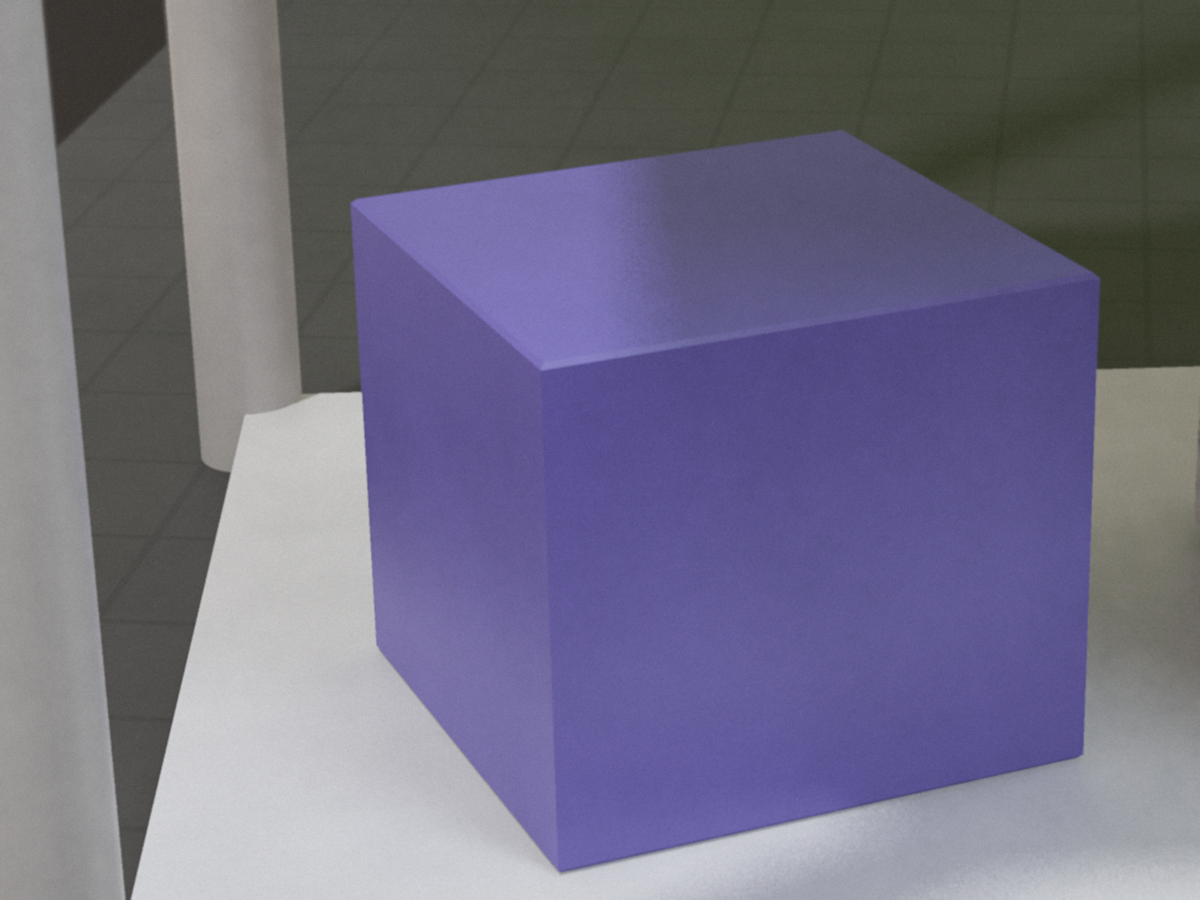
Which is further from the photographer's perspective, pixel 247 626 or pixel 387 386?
pixel 247 626

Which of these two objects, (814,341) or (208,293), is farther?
(208,293)

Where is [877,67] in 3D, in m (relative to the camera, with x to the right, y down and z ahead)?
(0.082, -0.113, 0.938)

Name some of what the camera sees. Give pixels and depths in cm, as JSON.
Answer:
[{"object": "box", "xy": [726, 486], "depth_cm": 46.1}]

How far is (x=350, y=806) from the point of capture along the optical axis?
19.47 inches

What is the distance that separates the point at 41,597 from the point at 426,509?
0.147 metres

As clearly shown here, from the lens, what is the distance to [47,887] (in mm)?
375

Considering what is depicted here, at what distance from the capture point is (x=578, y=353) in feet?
1.465

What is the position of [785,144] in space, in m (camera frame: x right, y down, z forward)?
(0.031, -0.052, 0.539)

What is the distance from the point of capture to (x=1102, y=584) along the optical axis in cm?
56.4

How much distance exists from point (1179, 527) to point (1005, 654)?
0.353ft

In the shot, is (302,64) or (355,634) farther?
(302,64)

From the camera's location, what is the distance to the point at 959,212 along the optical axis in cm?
50.2

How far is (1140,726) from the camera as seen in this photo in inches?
20.19

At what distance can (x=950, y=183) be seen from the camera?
2.724 ft

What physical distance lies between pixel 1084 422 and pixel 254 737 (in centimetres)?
14.3

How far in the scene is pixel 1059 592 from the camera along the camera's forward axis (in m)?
0.490

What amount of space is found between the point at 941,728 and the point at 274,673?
0.118 m
